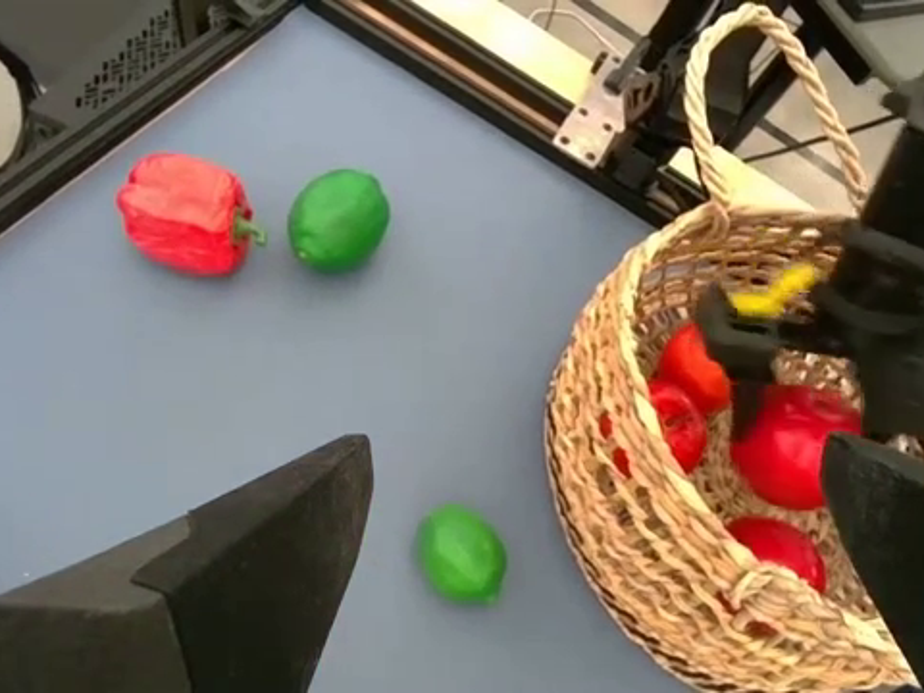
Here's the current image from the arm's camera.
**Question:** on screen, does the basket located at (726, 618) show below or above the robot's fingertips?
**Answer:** below

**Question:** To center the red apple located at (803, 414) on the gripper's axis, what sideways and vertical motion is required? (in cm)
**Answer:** right by 15.1 cm; down by 11.2 cm

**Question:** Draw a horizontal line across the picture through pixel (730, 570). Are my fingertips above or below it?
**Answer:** above

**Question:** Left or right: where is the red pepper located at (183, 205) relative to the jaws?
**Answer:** left

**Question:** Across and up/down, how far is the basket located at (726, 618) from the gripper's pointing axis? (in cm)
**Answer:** right by 8.3 cm; down by 18.0 cm

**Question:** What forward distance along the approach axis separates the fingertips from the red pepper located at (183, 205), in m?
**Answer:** 0.319 m

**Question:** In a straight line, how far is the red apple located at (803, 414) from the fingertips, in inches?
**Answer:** 12.4 in

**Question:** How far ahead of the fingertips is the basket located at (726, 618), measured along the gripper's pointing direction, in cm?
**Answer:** 15.4 cm

